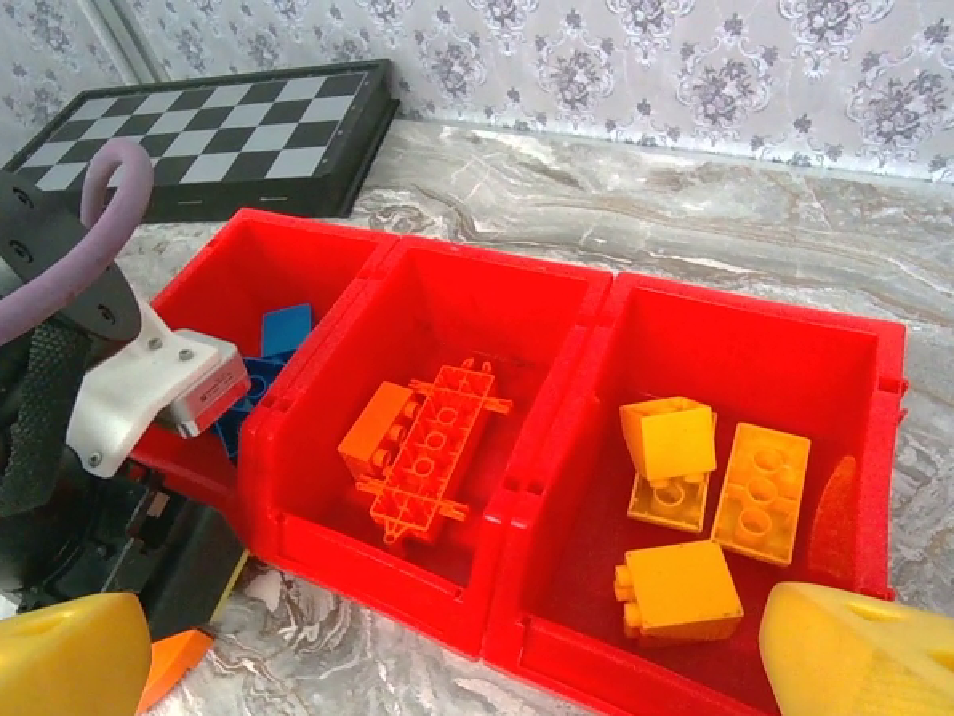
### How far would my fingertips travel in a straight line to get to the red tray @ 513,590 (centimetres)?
About 14.7 cm.

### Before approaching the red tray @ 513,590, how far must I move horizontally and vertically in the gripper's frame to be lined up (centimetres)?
Right 2.3 cm, down 9.7 cm.

